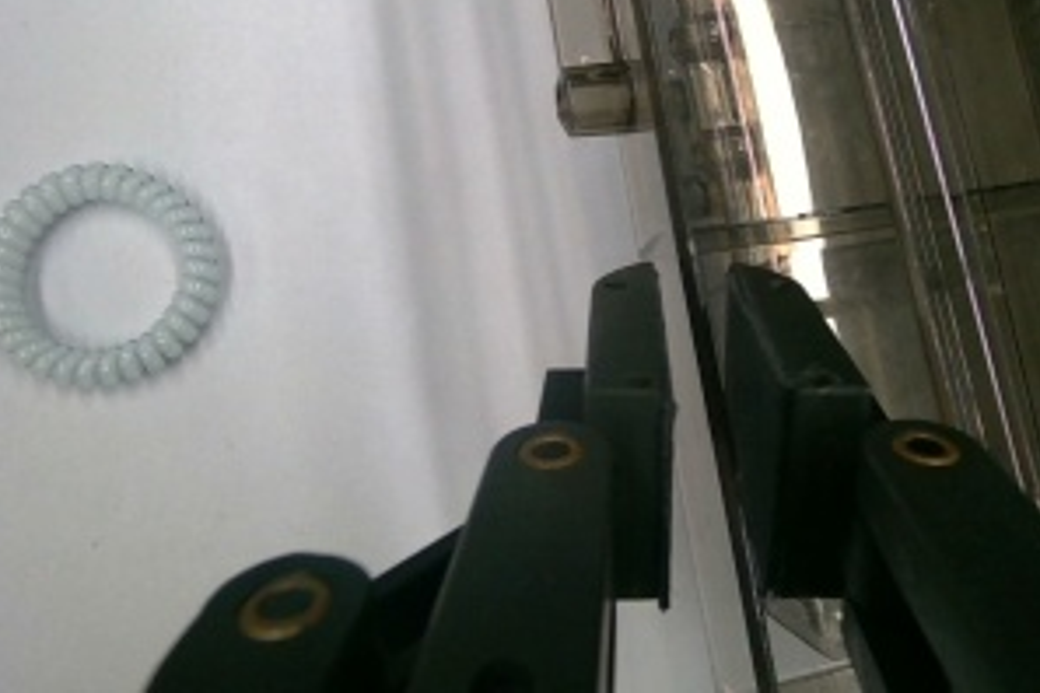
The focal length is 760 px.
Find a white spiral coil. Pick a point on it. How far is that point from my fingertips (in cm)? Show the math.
Where the fingertips would meet: pixel (685, 317), depth ≈ 11.2 cm
White spiral coil: pixel (103, 369), depth ≈ 17.6 cm
Ahead = object depth - fingertip depth = 17.6 - 11.2 = 6.4 cm
Right of the fingertips ≈ -13.1 cm
Down from the fingertips ≈ 1.6 cm
Total distance = √(ahead² + right² + down²) = √(6.4² + (-13.1)² + 1.6²) = 14.7 cm
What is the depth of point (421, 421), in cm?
18.9
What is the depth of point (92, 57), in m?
0.191
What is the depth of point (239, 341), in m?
0.185
